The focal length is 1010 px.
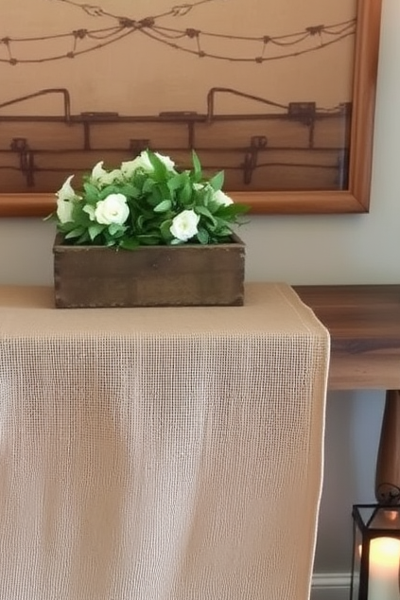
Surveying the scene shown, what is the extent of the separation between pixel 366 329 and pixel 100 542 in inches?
22.1

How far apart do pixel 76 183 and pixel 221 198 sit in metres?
0.39

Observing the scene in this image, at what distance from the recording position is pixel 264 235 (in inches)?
82.5

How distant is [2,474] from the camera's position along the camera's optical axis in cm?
160

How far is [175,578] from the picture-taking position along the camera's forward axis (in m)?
1.66

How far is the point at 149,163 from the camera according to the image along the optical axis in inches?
68.7

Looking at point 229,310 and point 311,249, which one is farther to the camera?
point 311,249

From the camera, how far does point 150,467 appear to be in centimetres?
162

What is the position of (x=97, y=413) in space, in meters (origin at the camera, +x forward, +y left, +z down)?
(1.59, 0.16, 0.18)

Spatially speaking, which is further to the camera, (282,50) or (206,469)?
(282,50)

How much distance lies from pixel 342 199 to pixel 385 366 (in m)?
0.47

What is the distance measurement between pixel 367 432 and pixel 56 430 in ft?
2.76

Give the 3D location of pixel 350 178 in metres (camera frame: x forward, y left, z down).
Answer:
(2.07, -0.30, -0.24)

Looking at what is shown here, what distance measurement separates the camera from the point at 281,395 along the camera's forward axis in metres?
1.62

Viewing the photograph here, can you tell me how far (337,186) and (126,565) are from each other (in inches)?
34.9

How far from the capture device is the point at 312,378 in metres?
1.62

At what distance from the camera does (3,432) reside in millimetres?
1584

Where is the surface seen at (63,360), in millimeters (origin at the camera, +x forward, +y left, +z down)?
(1564, 212, 94)

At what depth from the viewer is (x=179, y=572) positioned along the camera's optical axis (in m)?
1.66

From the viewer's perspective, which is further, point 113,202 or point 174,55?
point 174,55

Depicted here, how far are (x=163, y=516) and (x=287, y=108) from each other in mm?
861
